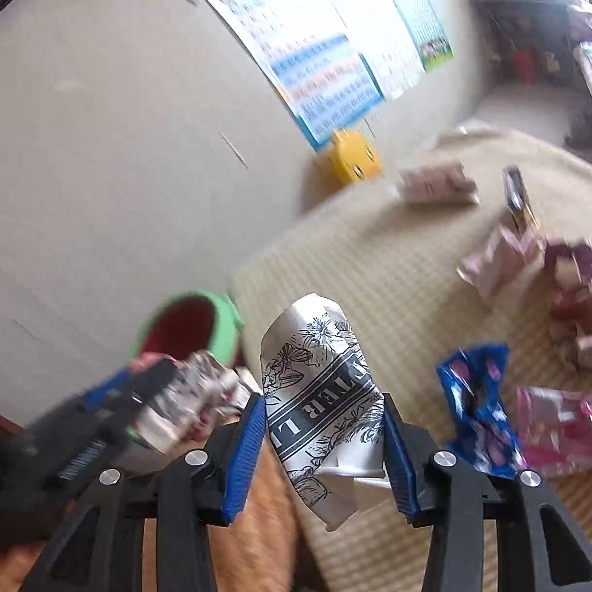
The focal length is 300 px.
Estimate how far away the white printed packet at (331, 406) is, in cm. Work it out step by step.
True span ≈ 4.8 cm
Edges: (269, 435), (376, 387)
Span in pixels = √((376 - 269)² + (435 - 387)²) = 117 px
Distance from the camera = focal length × true span / span in pixels = 300 × 4.8 / 117 = 12.3 cm
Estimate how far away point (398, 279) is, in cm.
30.2
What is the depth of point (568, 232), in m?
0.225
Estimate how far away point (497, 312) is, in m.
0.232
